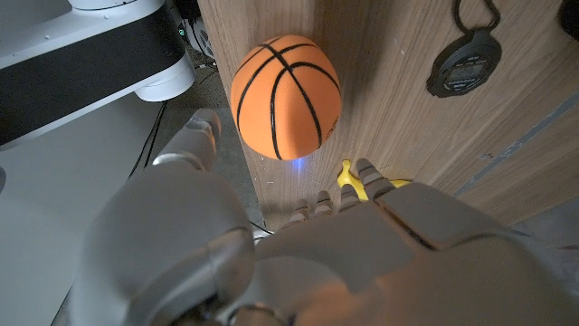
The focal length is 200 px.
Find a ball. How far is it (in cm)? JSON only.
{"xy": [286, 95], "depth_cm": 16.9}
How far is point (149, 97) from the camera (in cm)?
48.7
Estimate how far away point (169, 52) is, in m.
0.441
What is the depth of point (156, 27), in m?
0.401
